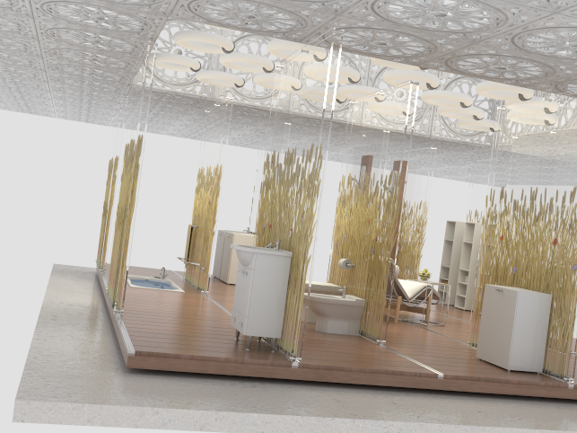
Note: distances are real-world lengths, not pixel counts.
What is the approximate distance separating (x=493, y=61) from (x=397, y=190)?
1510mm

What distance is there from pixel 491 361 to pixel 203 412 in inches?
133

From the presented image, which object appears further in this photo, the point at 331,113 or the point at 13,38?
the point at 13,38

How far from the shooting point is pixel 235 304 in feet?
22.4

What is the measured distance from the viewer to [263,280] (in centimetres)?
644

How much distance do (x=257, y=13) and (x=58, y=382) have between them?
11.3 feet

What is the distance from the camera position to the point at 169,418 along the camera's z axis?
16.2ft

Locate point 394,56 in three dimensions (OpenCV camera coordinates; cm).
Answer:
(102, -155, 767)

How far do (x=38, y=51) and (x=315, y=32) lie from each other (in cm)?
449

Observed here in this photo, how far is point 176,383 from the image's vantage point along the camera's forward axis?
223 inches

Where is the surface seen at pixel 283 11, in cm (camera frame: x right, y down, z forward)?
(-4, -169, 660)

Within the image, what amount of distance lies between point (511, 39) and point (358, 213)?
2.84 metres

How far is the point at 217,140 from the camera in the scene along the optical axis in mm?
10722

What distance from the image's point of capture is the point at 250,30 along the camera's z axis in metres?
7.44

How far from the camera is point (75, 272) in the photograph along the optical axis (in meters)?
12.9

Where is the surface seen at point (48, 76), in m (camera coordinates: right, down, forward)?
(-3.62, -2.11, 12.18)

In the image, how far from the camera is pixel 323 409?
5427mm

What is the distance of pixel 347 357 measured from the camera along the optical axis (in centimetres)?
670

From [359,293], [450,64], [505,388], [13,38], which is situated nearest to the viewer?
[505,388]

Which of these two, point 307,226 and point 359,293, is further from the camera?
point 359,293

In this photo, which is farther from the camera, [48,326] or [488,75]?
[488,75]

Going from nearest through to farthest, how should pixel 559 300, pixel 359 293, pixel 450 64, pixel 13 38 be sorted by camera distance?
pixel 559 300, pixel 450 64, pixel 359 293, pixel 13 38

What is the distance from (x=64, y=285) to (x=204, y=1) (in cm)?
560
